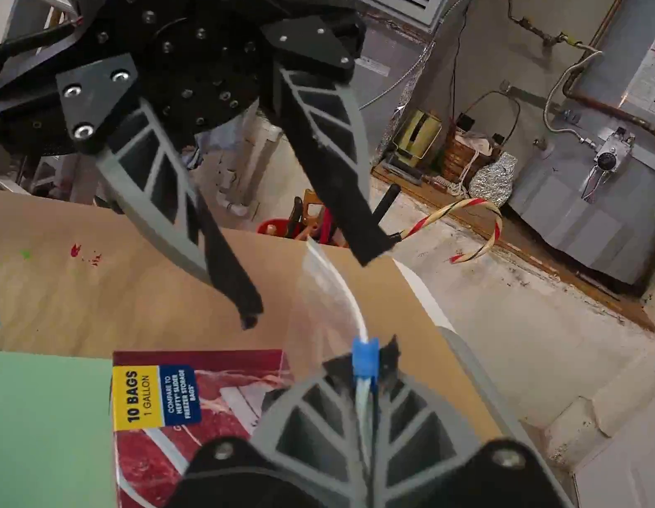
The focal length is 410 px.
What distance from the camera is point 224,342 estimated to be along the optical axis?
0.890 feet

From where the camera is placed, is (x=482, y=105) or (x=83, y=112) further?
(x=482, y=105)

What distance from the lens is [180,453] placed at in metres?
0.187

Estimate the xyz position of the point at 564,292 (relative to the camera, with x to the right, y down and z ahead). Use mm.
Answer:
(768, 123, 1226)

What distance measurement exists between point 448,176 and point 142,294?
141.3 cm

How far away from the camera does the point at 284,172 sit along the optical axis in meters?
1.378

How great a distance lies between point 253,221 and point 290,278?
3.768 feet

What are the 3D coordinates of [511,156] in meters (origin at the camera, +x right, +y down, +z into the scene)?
(0.706, -0.379, 1.484)

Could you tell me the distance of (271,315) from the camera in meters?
0.312

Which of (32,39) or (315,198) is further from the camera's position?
(315,198)

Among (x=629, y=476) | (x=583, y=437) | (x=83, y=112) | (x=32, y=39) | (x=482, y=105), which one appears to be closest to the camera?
(x=83, y=112)

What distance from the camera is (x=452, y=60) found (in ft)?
5.493

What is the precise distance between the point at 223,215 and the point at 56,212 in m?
1.199

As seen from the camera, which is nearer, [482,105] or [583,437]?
[583,437]

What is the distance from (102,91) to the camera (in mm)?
131

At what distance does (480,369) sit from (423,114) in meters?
1.219

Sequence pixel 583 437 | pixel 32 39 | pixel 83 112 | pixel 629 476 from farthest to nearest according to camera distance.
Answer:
pixel 583 437 > pixel 629 476 > pixel 32 39 > pixel 83 112

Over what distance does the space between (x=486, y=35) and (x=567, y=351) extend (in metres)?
1.326

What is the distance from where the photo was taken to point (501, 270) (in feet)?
4.108

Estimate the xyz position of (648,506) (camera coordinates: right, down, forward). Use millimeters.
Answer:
(904, 722, 911)

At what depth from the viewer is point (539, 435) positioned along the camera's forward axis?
144.6cm

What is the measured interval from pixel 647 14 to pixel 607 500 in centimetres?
159.3

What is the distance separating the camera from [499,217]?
117.2 centimetres
